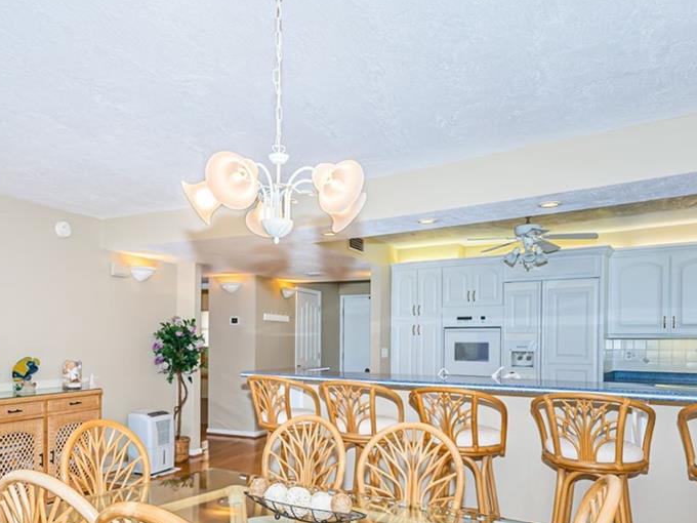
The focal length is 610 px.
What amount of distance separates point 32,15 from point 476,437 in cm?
253

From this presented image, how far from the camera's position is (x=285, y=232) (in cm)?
207

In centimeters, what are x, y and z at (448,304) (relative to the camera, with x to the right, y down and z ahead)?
(103, 51, 668)

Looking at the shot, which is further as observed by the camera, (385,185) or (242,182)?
(385,185)

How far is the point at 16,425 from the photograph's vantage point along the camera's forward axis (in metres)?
3.94

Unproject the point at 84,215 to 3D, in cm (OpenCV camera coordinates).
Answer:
(-228, -36, 516)

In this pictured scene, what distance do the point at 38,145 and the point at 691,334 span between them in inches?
211

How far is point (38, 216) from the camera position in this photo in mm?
4779

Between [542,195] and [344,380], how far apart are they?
1.51 m

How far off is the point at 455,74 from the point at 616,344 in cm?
424

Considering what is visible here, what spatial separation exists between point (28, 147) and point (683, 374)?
5617mm

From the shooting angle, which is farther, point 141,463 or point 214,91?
point 214,91

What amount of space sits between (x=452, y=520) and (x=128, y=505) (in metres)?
1.25

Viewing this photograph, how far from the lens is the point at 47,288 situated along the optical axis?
4.79 meters

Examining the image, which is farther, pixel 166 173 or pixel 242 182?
pixel 166 173

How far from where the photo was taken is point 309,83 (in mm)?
2713

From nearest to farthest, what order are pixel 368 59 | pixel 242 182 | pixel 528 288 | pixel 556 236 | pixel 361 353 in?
1. pixel 242 182
2. pixel 368 59
3. pixel 556 236
4. pixel 528 288
5. pixel 361 353

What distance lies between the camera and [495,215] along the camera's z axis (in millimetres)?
4069

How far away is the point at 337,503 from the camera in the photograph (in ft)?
6.35

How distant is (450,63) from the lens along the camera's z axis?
8.43 feet

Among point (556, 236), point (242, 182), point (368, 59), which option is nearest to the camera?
point (242, 182)

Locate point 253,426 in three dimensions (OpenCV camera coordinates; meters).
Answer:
(-1.28, 2.21, 7.78)

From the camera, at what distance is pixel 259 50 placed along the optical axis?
7.91 feet
